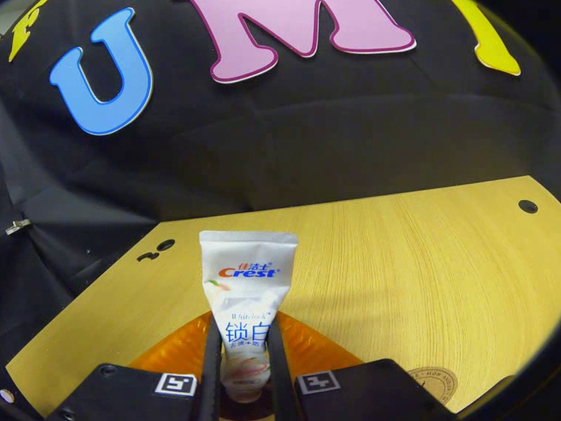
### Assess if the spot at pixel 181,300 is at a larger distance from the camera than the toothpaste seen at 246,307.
Yes

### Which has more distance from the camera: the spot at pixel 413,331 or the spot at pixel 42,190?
My answer is the spot at pixel 42,190.

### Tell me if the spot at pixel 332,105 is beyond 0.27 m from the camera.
Yes

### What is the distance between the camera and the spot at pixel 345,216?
Roughly 0.457 m from the viewpoint.

